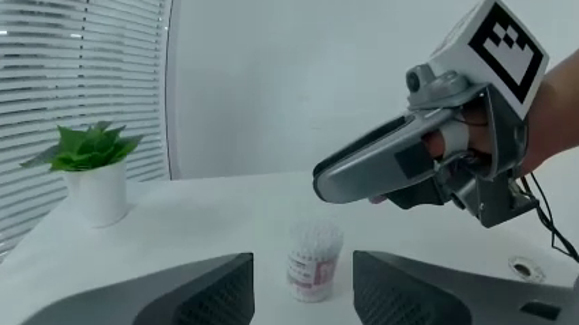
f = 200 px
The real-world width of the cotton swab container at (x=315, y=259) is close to 0.04 m.
